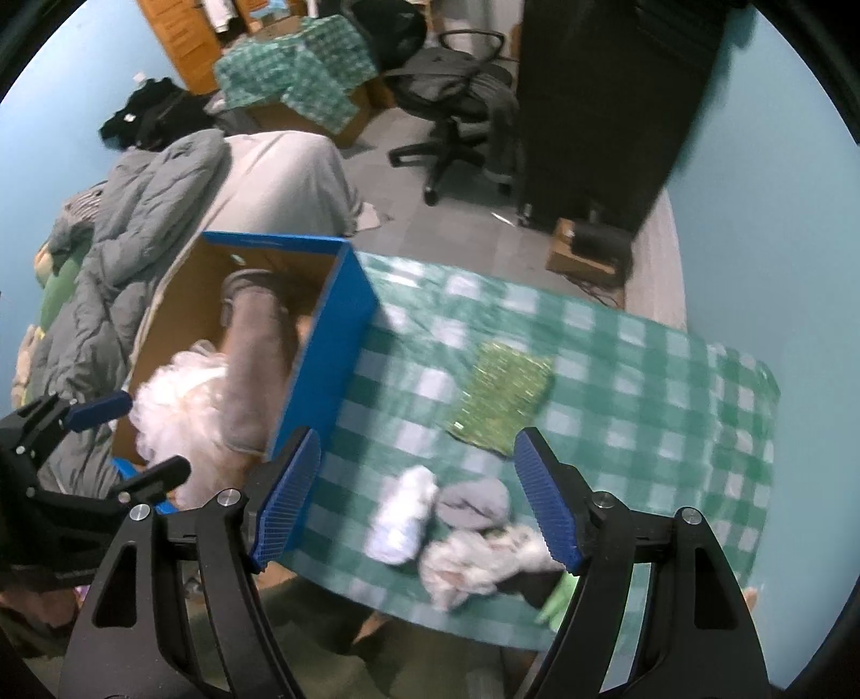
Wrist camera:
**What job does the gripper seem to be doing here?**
Sorting soft items, perhaps into a box

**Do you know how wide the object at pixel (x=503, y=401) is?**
7.5 cm

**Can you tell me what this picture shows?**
Black gripper jaws with blue pads reach over a table with a green and white checked cloth, where small cloth-like items lie beside an open blue box, with a bed and an office chair behind.

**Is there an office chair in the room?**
Yes, there is a black office chair in the background.

